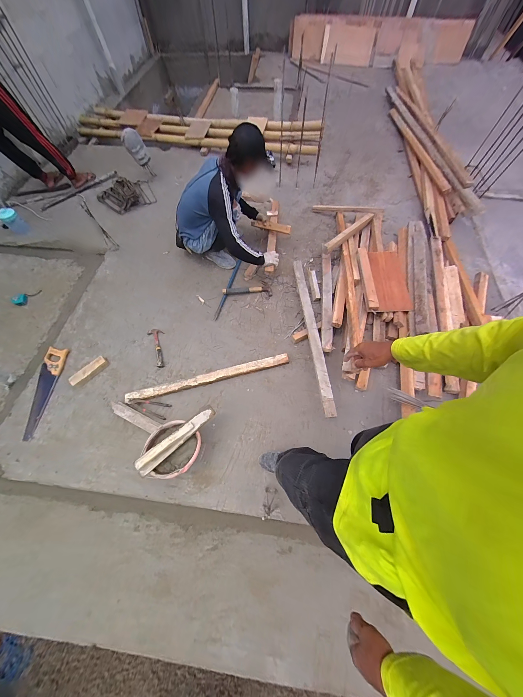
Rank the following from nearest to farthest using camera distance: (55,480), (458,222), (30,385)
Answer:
(55,480) < (30,385) < (458,222)

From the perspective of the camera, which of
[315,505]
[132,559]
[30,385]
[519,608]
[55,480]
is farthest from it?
[30,385]

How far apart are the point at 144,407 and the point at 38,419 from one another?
2.007ft

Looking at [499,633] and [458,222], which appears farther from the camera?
[458,222]

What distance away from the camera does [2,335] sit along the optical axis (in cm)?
161.1

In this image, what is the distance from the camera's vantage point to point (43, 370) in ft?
4.630

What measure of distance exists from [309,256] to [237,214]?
672 mm

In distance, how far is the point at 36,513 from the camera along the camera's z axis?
1120mm

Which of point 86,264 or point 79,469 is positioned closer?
point 79,469

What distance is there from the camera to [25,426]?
50.16 inches

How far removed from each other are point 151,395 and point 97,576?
813mm

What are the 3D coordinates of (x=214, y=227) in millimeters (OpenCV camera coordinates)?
(-302, -772, 1471)

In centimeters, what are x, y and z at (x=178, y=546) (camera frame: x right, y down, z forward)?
(-38.3, 90.9, 105.9)

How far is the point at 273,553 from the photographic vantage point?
3.438 ft

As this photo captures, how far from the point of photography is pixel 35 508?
112.8 cm

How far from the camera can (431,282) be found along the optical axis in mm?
1435

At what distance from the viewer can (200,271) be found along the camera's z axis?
5.689 ft

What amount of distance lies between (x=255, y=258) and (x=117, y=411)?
122.1cm

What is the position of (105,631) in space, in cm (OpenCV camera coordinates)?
(-64.9, 117.8, 95.8)

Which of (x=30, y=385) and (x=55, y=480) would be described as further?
(x=30, y=385)

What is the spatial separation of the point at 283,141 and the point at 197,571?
3.218m

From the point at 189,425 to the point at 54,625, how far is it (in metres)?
0.969

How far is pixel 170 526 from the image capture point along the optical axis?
1084mm
